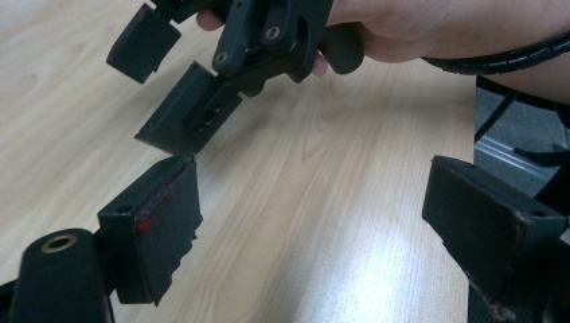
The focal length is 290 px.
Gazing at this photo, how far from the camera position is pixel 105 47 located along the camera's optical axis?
26.2cm

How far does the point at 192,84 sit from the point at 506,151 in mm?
1247

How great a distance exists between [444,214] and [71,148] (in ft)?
0.740

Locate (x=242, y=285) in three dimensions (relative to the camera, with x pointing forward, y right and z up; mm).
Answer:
(164, -24, -70)

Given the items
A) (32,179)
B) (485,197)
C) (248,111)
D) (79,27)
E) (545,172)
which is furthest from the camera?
(545,172)

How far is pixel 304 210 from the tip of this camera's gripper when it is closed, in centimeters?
8.7

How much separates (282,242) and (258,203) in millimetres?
31

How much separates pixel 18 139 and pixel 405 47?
26.5 cm

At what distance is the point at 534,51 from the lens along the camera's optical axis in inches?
7.40

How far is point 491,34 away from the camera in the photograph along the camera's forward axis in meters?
0.181

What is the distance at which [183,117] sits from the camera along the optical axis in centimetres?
11.4

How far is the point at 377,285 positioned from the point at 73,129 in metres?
0.231

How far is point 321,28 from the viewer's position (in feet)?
0.362

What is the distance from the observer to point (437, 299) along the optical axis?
17.4 cm

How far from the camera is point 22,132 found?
0.201 metres

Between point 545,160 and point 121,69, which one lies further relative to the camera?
point 545,160

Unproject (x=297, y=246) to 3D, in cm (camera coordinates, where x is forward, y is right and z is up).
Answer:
(18.1, 0.8, -5.3)

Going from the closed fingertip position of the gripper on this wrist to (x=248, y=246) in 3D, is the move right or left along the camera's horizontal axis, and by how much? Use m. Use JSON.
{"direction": "left", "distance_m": 0.032}

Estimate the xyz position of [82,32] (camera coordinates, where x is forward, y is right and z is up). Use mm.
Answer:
(270, -189, 120)

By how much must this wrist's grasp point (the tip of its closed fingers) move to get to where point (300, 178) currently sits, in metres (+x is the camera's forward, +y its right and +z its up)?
(0.097, 0.001, -0.004)

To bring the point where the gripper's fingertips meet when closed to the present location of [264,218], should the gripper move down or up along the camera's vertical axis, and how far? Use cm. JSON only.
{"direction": "down", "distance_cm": 2.9}

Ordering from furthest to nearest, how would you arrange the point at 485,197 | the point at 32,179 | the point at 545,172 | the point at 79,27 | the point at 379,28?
1. the point at 545,172
2. the point at 79,27
3. the point at 32,179
4. the point at 379,28
5. the point at 485,197

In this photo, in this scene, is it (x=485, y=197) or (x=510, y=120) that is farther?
(x=510, y=120)

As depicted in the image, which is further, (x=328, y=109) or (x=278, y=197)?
(x=328, y=109)

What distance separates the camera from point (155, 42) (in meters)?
0.171

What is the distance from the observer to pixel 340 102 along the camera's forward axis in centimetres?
26.2

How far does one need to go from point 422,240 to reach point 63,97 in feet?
0.932
